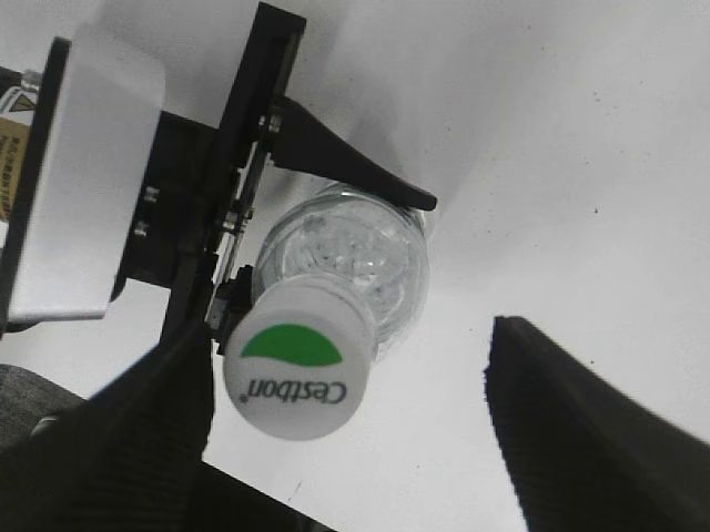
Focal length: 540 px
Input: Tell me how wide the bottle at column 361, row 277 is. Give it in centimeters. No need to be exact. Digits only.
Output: 5
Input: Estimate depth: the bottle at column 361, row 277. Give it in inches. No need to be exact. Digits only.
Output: 7
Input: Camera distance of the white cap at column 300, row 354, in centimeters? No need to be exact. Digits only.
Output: 11
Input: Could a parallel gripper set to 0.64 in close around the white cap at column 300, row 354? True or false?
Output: False.
